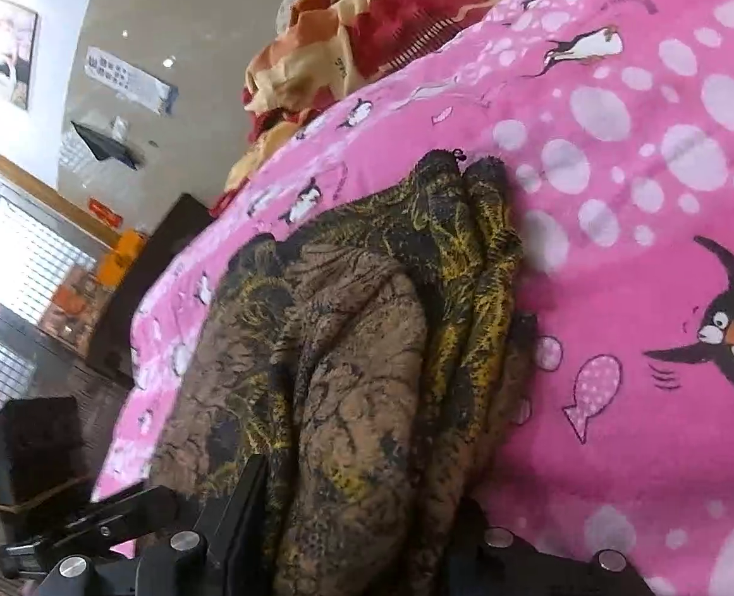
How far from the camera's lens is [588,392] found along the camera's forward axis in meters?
0.08

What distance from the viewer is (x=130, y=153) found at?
5.227 ft

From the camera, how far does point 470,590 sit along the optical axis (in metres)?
0.06

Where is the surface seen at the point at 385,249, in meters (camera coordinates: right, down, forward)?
(0.007, -0.018, 0.143)

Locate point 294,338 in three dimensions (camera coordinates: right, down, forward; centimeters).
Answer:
(-2.6, 1.4, 13.9)

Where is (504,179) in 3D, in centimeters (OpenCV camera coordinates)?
(4.8, -4.3, 12.7)

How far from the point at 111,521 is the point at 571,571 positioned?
0.562 feet

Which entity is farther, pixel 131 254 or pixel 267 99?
pixel 131 254

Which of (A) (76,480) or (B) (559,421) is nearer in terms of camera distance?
(B) (559,421)

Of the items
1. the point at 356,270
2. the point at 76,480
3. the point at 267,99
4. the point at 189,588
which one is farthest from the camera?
the point at 267,99

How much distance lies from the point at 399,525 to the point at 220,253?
32.6 cm

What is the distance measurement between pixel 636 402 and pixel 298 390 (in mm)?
99

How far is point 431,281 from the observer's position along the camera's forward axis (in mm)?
123

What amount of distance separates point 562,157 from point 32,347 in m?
2.58

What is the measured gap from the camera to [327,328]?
0.12 metres

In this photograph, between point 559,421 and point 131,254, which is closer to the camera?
point 559,421

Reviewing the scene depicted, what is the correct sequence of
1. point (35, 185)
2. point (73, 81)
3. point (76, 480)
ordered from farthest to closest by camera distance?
point (35, 185) > point (73, 81) > point (76, 480)

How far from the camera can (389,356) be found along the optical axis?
105 mm

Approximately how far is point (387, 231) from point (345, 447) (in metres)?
0.09

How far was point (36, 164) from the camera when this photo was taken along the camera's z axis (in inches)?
67.98

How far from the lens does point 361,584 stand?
6.9cm

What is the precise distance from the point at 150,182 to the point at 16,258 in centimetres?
109.5

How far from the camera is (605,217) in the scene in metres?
0.09
